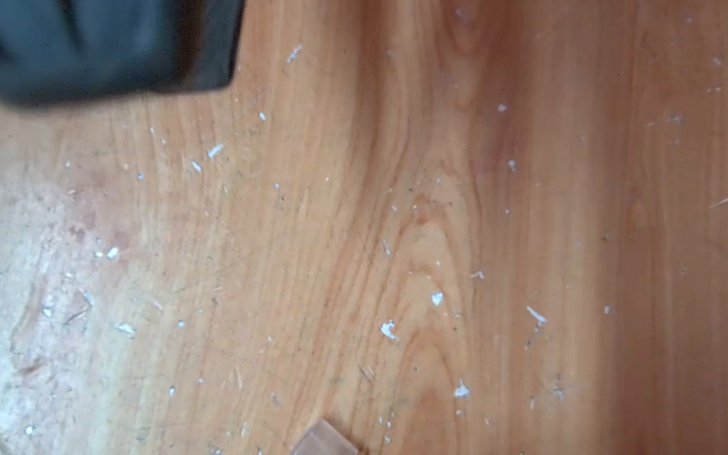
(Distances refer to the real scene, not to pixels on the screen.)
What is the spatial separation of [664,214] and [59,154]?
0.200m

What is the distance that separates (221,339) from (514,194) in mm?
104

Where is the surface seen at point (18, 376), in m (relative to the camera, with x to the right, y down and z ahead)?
(-0.101, 0.041, 0.117)

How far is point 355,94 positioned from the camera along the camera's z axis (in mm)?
148

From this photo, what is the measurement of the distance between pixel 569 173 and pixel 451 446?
9.3 centimetres

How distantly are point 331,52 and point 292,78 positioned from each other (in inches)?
0.63

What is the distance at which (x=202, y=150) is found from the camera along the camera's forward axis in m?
0.139

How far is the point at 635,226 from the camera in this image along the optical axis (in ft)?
0.482

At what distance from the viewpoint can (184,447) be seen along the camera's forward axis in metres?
0.117

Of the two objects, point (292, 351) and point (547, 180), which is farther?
point (547, 180)

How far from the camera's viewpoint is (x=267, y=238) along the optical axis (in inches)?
5.27

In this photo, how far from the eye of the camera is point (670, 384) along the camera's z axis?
0.135 meters

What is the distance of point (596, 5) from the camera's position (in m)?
0.166

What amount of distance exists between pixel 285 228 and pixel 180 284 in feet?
0.119

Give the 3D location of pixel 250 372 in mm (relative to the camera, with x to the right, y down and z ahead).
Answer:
(-35, 41, 123)

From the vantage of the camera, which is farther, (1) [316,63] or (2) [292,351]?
(1) [316,63]

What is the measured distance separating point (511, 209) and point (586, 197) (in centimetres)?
2.6

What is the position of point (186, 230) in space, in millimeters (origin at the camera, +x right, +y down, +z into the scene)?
(-56, 1, 132)

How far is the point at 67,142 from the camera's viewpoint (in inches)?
5.33

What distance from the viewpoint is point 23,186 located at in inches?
5.15
